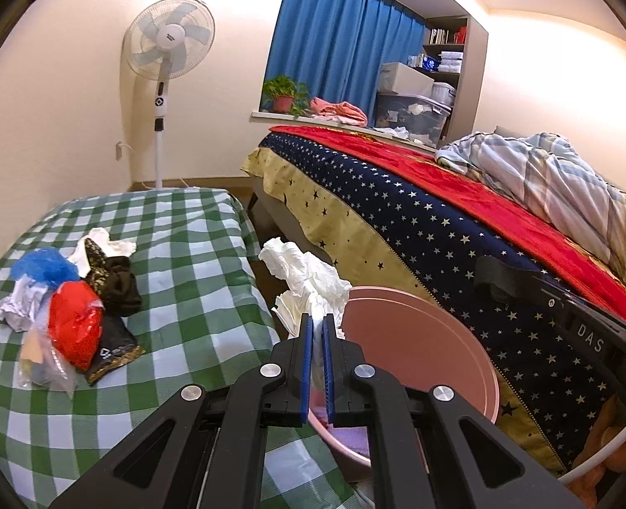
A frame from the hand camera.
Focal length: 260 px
Let me know how far beyond the point at 130,368 the point at 463,114 sits along the viewing direction. Answer in cm. Round it. Answer in a sentence.

Depth-wise, the point at 463,114 exceeds the point at 130,368 by 180 centimetres.

How much distance lies between the point at 378,174 and the point at 463,114, point to point? Answer in cm. Round it. Answer in a sentence.

As the crow flies, the point at 378,174 to the point at 463,114 is 242 centimetres.

From this vantage point, how far off is the point at 149,267? Answer in cm. Round it. Answer in a sentence.

In camera coordinates, the point at 149,267 has a depth of 27 centimetres.

Looking at this photo, what's the depth of the point at 463,123? Answer in cm. Round it. Answer in a sentence.

The distance from the camera to the point at 463,123 is 200 centimetres.

What's the range from the camera to the point at 440,186? Answer in cm. Round it. Answer in a sentence.

The point at 440,186 lies at roughly 37 centimetres from the camera.

Depth to the point at 378,174, please. Answer in cm. Round it. Answer in a sentence.

The point at 378,174 is at a depth of 44 centimetres.

Tell me the distance between the point at 149,267 and the point at 130,368. Answer in cm. Round it. Answer in a sentence.

From the point at 149,267 to the point at 130,368 it is 14 centimetres.

what is distance of the point at 268,89 to the camera
Answer in cm. Round it. Answer in a sentence.

The point at 268,89 sits 145 centimetres from the camera.

